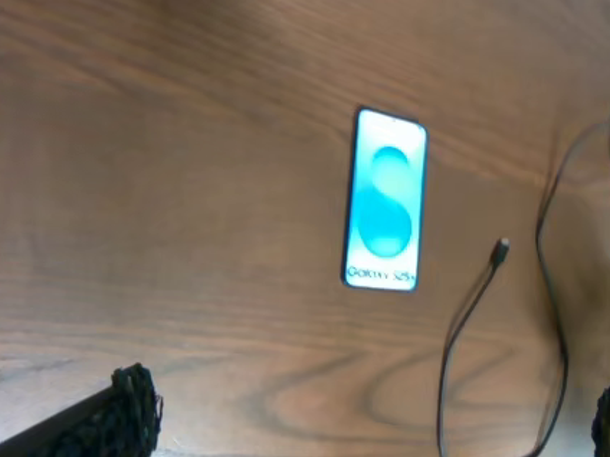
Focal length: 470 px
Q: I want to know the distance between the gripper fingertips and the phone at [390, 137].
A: The straight-line distance between the gripper tips and the phone at [390, 137] is 357 mm.
